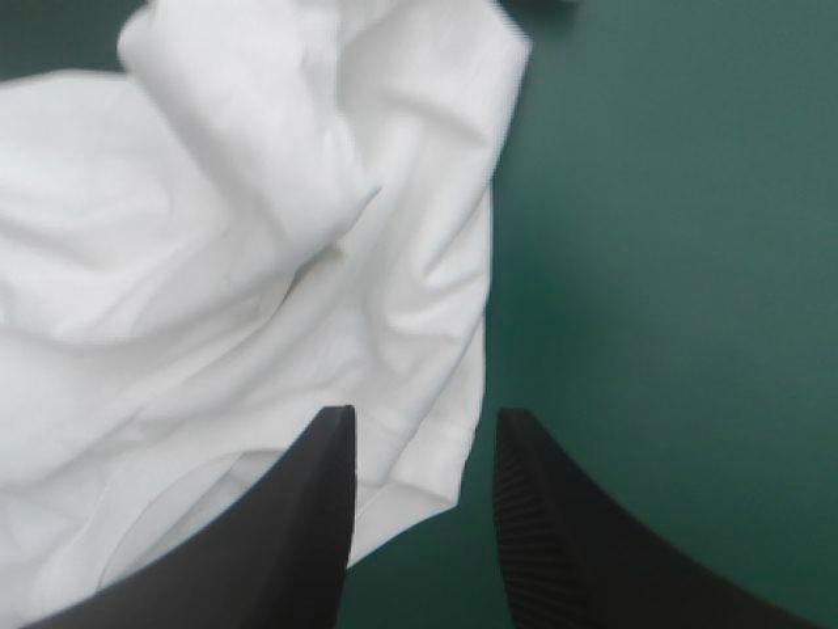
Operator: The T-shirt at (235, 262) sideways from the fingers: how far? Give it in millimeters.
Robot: 65 millimeters to the left
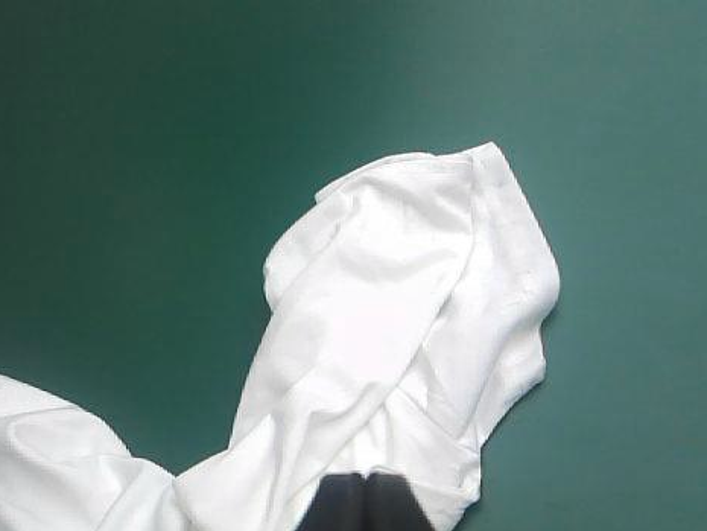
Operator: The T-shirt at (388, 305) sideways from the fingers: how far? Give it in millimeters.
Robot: 16 millimeters to the right
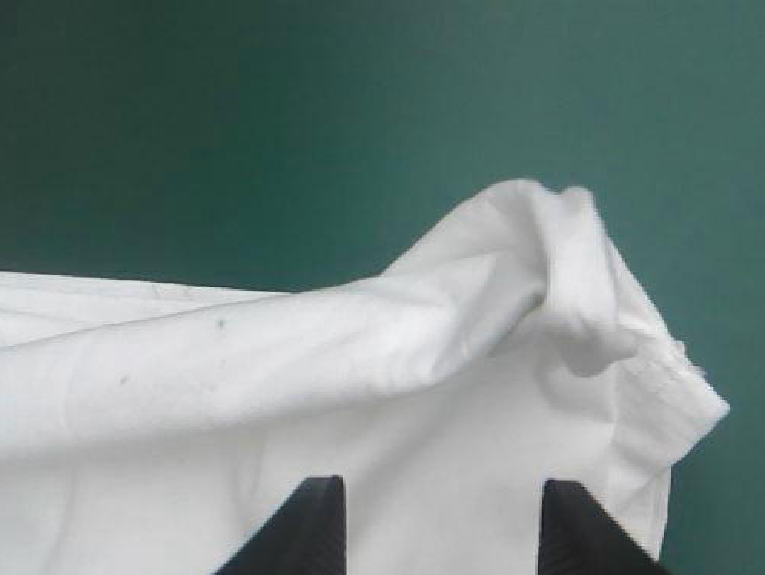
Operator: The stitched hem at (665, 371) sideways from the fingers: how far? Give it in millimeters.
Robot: 63 millimeters to the right
